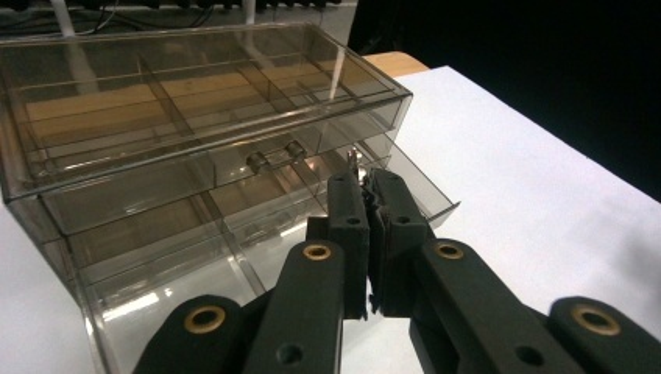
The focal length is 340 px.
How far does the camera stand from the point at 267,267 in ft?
0.80

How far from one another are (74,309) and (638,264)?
0.47 m

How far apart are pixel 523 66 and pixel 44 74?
991 mm

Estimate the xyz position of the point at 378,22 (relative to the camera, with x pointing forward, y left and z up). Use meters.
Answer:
(1.300, -0.182, 0.636)

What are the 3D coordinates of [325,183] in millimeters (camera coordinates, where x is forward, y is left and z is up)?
(249, 4, 3)

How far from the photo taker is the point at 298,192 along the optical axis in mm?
237

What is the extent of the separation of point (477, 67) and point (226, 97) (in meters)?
0.94

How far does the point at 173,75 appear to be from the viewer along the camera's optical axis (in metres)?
0.24

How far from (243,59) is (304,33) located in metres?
0.07

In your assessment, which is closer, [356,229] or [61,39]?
[356,229]

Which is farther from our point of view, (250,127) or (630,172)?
(630,172)

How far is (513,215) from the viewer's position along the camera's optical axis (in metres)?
0.34

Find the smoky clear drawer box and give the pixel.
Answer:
[194,117]

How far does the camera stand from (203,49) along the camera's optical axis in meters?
0.25

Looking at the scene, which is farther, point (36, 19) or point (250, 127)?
point (36, 19)

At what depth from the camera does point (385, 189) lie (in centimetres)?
9.6

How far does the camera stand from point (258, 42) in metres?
0.28

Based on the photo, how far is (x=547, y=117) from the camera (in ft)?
2.81
